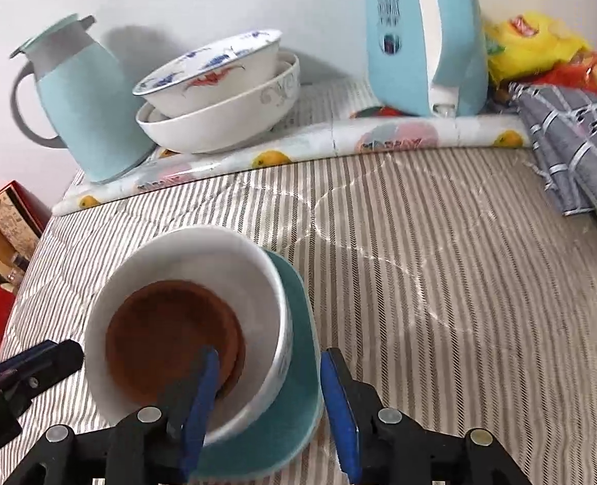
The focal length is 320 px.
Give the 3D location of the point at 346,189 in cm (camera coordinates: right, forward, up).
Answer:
(4.3, 27.2, 4.6)

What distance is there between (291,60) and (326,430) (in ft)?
1.166

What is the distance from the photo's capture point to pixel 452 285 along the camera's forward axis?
0.201 metres

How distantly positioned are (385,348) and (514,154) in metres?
0.249

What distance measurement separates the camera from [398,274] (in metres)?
0.215

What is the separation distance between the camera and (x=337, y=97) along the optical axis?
37.5 centimetres

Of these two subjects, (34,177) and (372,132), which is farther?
(34,177)

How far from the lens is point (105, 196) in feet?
1.100

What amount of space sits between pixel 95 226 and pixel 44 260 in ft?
0.322

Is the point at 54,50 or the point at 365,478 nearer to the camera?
the point at 365,478

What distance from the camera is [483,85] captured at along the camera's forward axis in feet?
0.896

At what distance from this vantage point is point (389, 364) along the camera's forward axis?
179 mm

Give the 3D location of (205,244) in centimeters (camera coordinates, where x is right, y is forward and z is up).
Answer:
(-5.2, 17.2, 0.0)

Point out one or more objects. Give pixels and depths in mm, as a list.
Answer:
- brown bowl (161,331): 153 mm
- white bowl (182,255): 176 mm
- teal plate (299,306): 168 mm

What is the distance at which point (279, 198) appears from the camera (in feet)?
0.925

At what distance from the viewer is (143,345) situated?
147 millimetres

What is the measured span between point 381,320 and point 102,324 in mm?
173

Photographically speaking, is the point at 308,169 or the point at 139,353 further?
the point at 308,169
